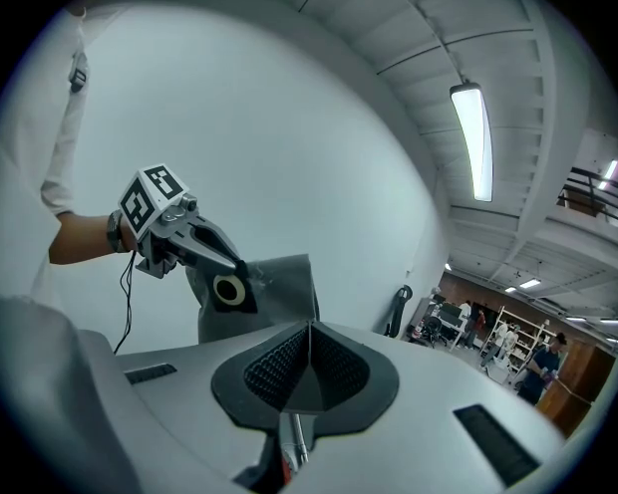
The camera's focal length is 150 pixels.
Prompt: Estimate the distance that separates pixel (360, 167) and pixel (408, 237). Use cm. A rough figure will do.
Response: 85 cm

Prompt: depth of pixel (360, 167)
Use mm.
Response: 792 mm

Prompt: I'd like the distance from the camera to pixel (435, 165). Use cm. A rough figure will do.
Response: 127 cm

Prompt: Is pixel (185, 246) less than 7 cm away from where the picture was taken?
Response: no

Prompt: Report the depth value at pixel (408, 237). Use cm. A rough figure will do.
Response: 124 cm

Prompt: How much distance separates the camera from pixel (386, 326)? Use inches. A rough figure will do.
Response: 61 in

